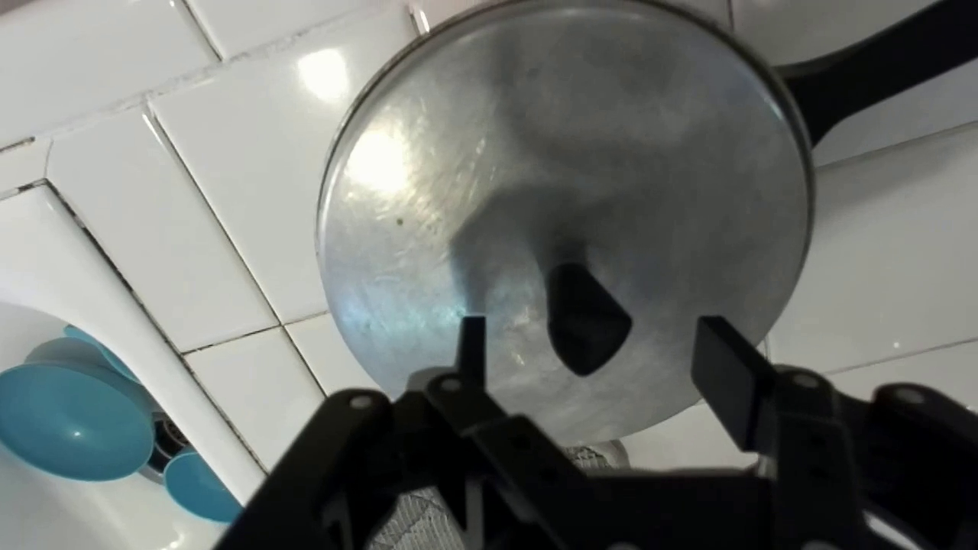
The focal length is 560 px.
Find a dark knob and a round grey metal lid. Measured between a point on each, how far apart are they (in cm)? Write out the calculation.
Dark knob: pixel (589, 323), depth ≈ 15.0 cm
Round grey metal lid: pixel (575, 131), depth ≈ 15.2 cm
Offset in the image plane ≈ 5.2 cm
Depth offset = 15.2 − 15.0 = 0.2 cm
Total distance = √(offset in the image plane² + depth offset²) = √(5.2² + 0.2²) = 5.2 cm
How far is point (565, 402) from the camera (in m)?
0.199
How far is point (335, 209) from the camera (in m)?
0.166
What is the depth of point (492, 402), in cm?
11.5
